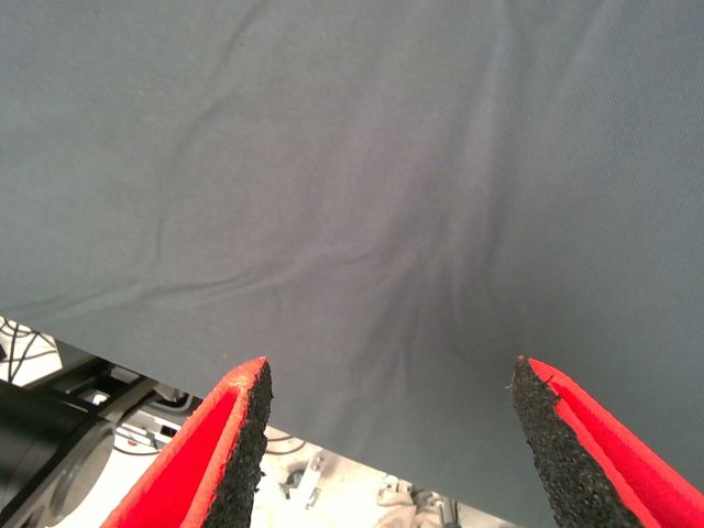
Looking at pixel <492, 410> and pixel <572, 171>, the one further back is pixel <492, 410>.
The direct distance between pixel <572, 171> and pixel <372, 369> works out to 166 mm.
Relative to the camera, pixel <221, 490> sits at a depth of 66 mm.
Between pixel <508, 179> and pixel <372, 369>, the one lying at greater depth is pixel <372, 369>.
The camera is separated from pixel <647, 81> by 219 mm.
